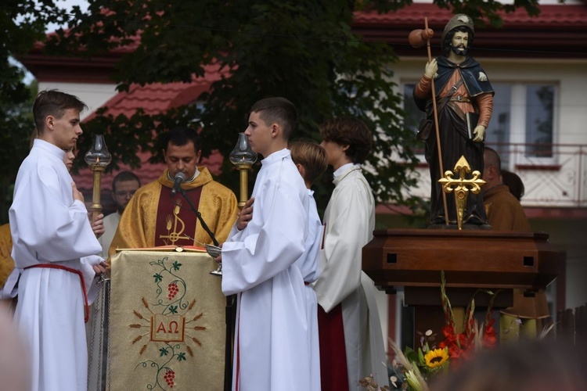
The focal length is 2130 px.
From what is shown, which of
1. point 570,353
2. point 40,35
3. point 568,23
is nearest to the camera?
point 570,353

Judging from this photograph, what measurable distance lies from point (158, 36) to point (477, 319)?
39.8 ft

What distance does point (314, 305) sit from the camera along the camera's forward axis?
40.9 feet

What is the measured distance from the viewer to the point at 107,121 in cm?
2466

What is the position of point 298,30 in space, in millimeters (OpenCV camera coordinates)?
(51, -1666, 21531)

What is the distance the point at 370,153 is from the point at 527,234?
1240 centimetres

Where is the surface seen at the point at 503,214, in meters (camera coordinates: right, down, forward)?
(1.57, 0.14, 15.87)

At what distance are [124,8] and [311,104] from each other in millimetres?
3117

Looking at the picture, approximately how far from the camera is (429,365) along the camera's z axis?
10.8m

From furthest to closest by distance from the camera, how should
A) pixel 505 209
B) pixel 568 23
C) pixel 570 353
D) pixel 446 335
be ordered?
1. pixel 568 23
2. pixel 505 209
3. pixel 446 335
4. pixel 570 353

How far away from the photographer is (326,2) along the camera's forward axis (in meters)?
22.6

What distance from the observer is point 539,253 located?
38.8 feet

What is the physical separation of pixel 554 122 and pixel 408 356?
3094 cm

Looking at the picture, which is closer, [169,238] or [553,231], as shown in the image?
[169,238]

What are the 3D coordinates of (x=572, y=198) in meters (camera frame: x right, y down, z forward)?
(5.36, 0.05, 40.87)

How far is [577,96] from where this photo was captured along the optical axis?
4106 centimetres

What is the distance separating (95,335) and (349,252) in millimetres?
2027

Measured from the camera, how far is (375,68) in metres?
24.7

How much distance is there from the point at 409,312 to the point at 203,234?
2820 centimetres

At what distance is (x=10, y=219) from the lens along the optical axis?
11.6 meters

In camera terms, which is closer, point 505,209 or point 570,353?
point 570,353

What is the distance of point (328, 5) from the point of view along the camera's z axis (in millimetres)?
22609

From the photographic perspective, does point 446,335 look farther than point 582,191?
No
